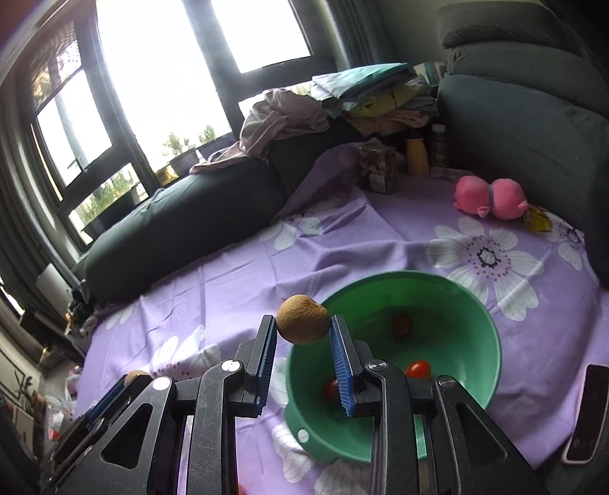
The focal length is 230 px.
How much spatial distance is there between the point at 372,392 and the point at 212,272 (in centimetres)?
51.8

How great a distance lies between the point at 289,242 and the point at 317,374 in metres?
0.321

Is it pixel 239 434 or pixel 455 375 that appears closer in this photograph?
pixel 455 375

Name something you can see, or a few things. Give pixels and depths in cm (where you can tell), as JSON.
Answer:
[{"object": "dark sofa cushion", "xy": [533, 133]}, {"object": "jar", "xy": [381, 171], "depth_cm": 52.8}, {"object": "pink plush toy", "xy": [491, 198], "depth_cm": 35.8}, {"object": "yellow bottle", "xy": [418, 156], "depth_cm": 57.5}, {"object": "phone", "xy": [586, 415]}]

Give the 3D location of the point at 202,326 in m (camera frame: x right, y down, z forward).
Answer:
(-0.180, 0.115, 0.378)

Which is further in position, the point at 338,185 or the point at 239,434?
the point at 338,185

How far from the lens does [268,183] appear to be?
614mm

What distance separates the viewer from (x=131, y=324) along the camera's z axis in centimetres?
47.3

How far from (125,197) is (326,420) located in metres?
1.431

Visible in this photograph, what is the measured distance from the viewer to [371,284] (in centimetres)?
26.4

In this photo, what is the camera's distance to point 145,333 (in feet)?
1.396

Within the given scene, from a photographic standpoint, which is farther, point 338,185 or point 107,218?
point 107,218

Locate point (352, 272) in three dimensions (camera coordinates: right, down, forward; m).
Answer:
(0.080, 0.018, 0.383)

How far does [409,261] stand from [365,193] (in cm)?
29.6

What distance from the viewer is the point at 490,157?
1.404 feet

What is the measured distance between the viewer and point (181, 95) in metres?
0.905

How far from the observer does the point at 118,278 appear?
57.0 cm

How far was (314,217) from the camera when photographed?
52.7 centimetres
